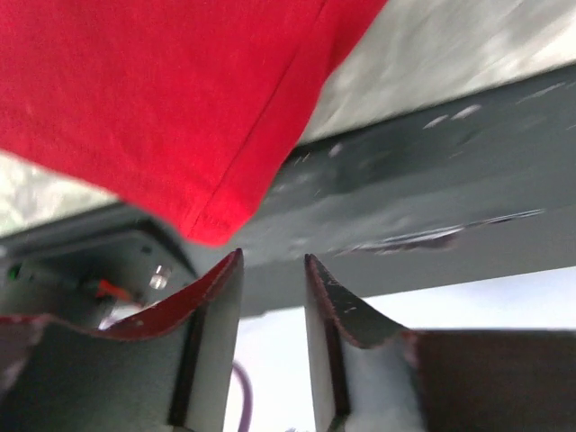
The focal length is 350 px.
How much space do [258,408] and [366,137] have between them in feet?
1.015

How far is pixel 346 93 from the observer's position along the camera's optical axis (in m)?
0.131

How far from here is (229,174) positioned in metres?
0.156

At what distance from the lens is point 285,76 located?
0.123 metres

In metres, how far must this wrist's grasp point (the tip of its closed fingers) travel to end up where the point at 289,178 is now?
0.039

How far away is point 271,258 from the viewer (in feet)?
0.683

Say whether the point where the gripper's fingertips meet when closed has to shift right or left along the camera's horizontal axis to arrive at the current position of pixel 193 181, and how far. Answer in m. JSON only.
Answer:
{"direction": "left", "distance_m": 0.037}

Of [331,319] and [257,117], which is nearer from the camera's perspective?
[331,319]

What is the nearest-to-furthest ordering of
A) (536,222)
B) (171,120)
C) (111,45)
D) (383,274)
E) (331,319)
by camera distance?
(331,319)
(111,45)
(171,120)
(536,222)
(383,274)

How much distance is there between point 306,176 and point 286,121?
0.035 metres

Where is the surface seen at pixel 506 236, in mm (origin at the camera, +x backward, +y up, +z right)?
(-176, -9, 111)

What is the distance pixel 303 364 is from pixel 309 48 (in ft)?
0.929

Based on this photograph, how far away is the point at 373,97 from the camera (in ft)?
0.433

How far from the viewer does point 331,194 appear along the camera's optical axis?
16.8 centimetres

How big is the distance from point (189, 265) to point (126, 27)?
0.140 meters

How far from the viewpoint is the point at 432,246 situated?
185 mm

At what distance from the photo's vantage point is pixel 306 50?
117mm

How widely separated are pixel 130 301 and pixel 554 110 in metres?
0.266

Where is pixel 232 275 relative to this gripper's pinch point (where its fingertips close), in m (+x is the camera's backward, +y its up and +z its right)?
(0.026, -0.002, -0.013)

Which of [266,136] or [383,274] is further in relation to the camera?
[383,274]

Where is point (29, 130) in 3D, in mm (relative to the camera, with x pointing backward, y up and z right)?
(-151, 38, -111)

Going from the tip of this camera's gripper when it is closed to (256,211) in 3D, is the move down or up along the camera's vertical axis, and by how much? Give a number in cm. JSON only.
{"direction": "up", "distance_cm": 2.1}

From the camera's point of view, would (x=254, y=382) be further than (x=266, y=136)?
Yes

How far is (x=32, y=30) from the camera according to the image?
0.119 metres

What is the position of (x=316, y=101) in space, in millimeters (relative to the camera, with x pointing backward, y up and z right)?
(-127, 42, 11)

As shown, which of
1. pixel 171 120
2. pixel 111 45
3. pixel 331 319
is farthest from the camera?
pixel 171 120

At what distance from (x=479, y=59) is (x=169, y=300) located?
12.5 centimetres
